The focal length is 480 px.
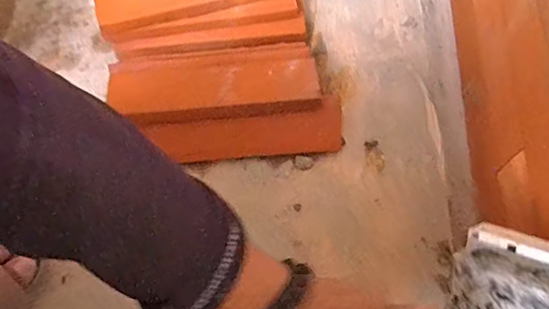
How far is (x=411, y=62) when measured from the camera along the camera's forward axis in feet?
1.96

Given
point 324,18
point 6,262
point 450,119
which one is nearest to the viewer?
point 6,262

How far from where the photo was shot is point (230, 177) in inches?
21.23

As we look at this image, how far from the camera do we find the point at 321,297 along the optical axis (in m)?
0.30

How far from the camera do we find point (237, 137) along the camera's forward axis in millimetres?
532

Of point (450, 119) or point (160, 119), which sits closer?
point (160, 119)

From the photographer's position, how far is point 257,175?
0.54 m

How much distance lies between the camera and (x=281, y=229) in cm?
52.0

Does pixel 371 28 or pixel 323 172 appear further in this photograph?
pixel 371 28

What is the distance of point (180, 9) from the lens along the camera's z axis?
55.6 centimetres

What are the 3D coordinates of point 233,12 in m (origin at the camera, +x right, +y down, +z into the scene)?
(-0.049, -0.167, 0.568)

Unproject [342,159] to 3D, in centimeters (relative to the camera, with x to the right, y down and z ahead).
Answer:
(7.8, 0.5, 55.2)

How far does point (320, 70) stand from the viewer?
0.60 meters

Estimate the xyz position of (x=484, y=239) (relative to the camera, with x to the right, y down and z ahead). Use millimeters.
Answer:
(148, 60, 339)

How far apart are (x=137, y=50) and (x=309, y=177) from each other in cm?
25.4

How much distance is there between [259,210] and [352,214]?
0.10m

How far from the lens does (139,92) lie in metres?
0.51

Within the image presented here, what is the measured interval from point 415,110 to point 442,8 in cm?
16.6

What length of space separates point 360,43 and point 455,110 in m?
0.14

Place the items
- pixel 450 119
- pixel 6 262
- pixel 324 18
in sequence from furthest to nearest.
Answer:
pixel 324 18, pixel 450 119, pixel 6 262

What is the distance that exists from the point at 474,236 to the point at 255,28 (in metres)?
0.35

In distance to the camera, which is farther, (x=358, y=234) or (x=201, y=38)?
(x=201, y=38)

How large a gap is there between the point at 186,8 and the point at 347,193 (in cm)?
28.1
